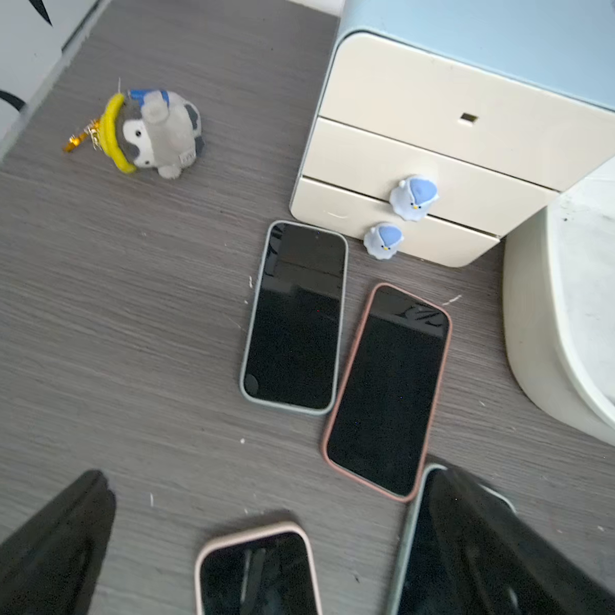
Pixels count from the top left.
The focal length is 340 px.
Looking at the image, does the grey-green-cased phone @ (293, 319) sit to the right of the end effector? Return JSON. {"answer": true}
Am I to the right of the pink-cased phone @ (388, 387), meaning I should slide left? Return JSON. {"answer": false}
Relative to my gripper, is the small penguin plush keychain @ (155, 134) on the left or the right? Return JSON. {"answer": "left"}
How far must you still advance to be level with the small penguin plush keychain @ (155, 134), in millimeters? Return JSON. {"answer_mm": 239}
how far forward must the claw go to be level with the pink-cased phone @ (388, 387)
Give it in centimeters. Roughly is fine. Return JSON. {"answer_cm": 15}
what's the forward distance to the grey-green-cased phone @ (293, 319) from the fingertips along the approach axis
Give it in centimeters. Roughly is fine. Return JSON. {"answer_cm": 18}
